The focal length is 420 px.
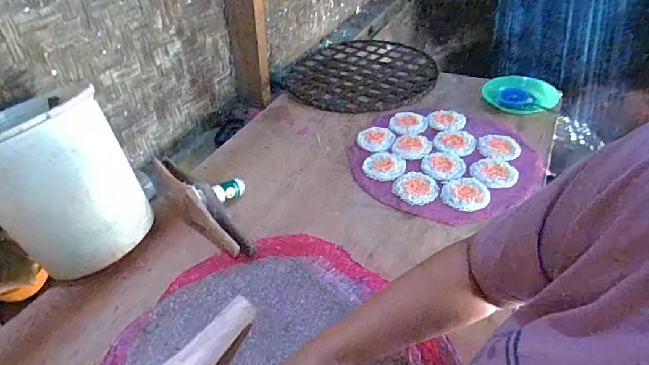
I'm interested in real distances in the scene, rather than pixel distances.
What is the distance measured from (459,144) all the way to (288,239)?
42.1cm

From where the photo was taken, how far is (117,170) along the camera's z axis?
65.0cm

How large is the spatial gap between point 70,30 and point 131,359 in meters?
0.594

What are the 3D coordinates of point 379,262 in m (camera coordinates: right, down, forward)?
(0.087, 0.127, 0.673)

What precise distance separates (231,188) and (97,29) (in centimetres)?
40.9

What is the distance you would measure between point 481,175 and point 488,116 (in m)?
0.222

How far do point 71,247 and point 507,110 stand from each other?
0.921 m

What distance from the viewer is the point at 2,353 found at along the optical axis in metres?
0.551

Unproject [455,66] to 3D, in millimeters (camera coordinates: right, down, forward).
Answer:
(720, -642, 2333)

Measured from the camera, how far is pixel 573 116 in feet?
5.925

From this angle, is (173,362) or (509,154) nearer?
(173,362)

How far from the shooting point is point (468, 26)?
222.3 cm

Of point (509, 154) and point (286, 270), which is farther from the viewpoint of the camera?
point (509, 154)

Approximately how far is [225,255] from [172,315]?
12.9 centimetres

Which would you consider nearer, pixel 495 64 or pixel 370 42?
pixel 370 42

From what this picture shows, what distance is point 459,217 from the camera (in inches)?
28.99

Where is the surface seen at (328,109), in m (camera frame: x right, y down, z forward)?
(0.008, -0.184, 1.041)

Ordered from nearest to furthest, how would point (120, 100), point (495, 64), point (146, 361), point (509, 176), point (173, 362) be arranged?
1. point (173, 362)
2. point (146, 361)
3. point (509, 176)
4. point (120, 100)
5. point (495, 64)

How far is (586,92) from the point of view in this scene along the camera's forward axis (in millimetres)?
1823

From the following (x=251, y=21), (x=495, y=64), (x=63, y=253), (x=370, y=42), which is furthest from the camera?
(x=495, y=64)

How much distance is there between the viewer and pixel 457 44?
7.435 feet

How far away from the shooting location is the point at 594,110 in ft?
5.953

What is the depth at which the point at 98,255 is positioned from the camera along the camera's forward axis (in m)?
0.633
